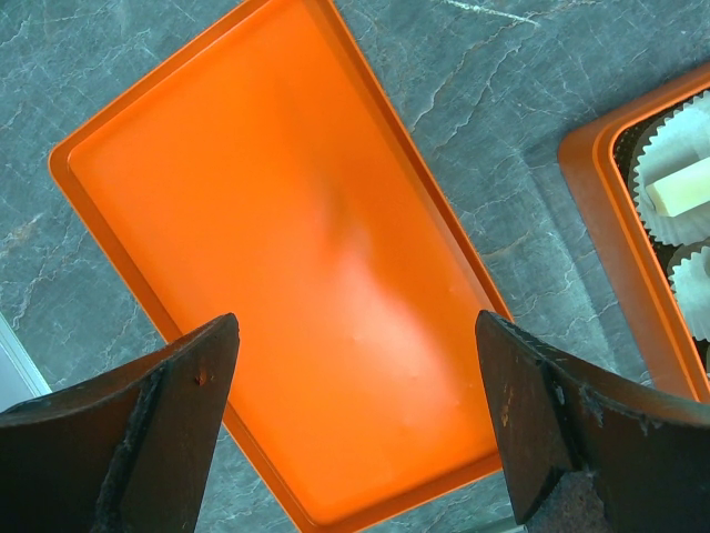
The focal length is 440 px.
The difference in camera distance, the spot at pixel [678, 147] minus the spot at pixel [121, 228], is -5.2cm.
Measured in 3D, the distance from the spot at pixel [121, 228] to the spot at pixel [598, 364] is 32.2cm.
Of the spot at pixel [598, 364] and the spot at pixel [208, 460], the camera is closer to the spot at pixel [208, 460].
